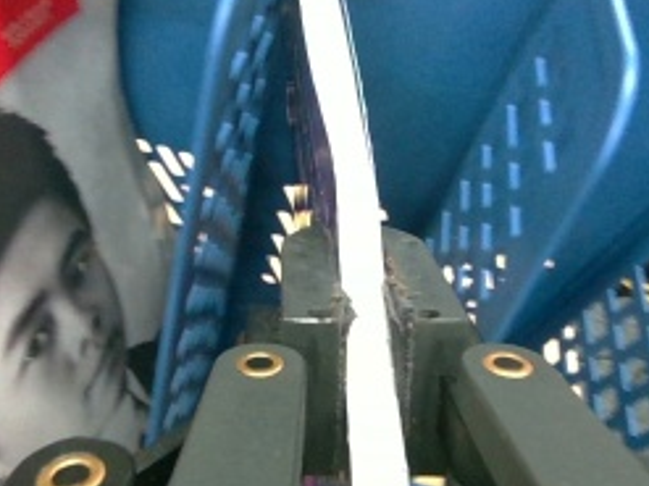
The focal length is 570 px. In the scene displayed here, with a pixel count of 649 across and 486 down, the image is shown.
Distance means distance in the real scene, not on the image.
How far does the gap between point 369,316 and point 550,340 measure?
0.233 meters

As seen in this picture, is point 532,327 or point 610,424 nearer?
point 610,424

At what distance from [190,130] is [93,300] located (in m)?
0.083

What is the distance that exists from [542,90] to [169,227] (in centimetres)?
19.3

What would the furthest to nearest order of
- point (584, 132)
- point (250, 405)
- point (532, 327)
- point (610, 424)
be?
point (532, 327) → point (610, 424) → point (584, 132) → point (250, 405)

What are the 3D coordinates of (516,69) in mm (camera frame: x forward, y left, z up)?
(189, -63, 57)

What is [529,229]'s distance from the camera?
0.469 ft

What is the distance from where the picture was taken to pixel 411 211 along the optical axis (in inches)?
10.19

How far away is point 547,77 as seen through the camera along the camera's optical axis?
0.529ft

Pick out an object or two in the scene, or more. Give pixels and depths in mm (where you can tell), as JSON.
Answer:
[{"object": "thin book", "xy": [340, 90]}, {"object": "blue slotted file rack", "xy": [558, 90], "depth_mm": 152}]

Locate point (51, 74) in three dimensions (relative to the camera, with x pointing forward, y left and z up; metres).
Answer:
(0.180, 0.089, 0.055)

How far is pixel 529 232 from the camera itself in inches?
5.59

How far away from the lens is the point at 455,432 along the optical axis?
0.076 meters

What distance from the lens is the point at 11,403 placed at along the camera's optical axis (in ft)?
0.592

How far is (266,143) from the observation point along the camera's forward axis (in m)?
0.237

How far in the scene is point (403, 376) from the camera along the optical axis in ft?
0.266

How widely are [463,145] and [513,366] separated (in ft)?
0.535

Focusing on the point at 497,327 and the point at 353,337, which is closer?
the point at 353,337
